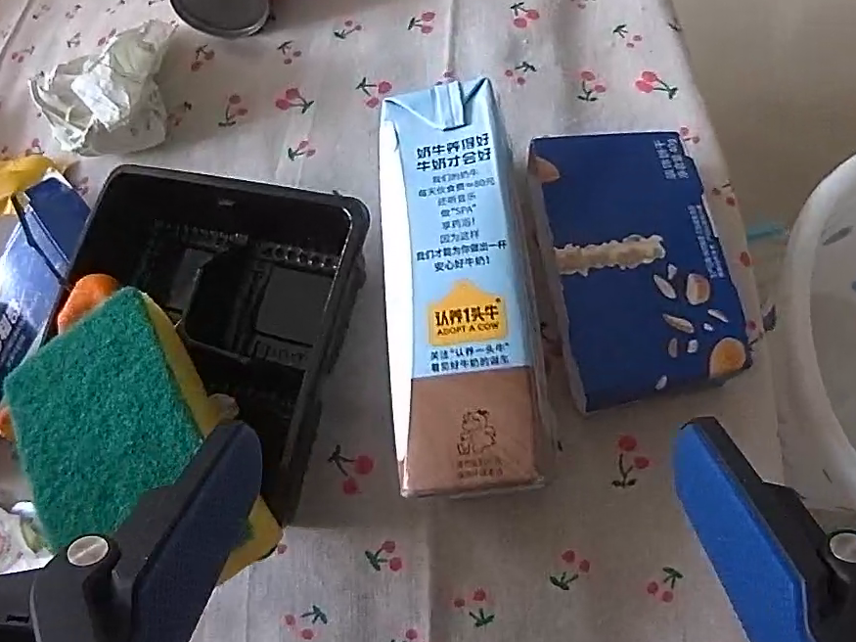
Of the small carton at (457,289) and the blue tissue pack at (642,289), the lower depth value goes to the small carton.
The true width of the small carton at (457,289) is 3.8 centimeters.
